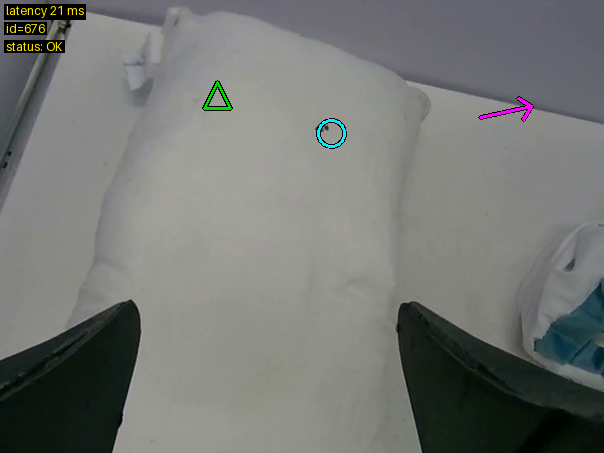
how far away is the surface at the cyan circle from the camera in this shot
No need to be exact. 47 centimeters
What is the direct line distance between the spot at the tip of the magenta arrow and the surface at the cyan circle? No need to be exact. 50 centimeters
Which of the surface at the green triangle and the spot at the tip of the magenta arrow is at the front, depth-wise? the surface at the green triangle
